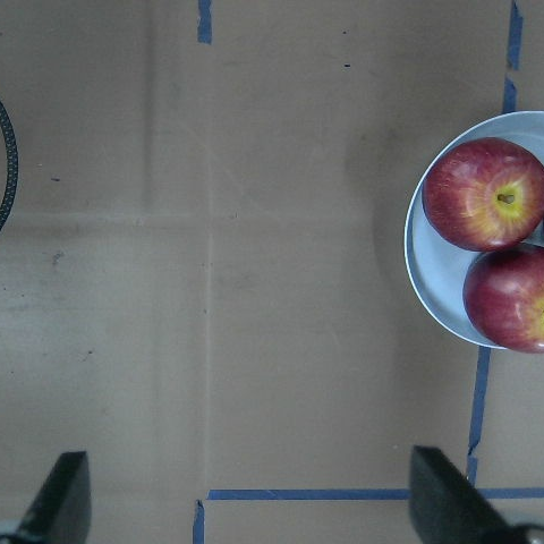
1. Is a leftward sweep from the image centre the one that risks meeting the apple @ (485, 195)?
no
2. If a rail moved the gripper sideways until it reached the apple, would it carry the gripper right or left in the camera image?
right
